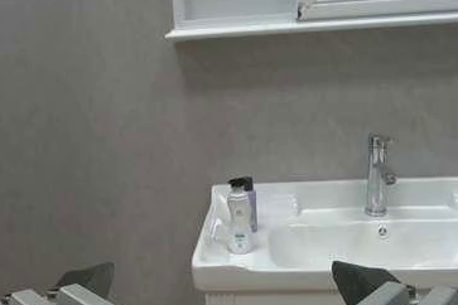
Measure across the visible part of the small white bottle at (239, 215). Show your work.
Physical span: about 14.1 cm
Edge pixels: (239, 179), (239, 253)
Apparent span = 253 - 179 = 74 px
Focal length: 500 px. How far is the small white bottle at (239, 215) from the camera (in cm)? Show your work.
Distance from the camera = focal length * physical span / apparent span = 500 * 14.1 / 74 = 95.3 cm
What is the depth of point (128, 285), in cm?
128.5
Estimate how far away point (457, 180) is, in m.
1.16
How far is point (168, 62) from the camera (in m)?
1.18
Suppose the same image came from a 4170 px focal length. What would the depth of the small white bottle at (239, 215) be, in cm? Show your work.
Distance from the camera = focal length * physical span / apparent span = 4170 * 14.1 / 74 = 794.6 cm
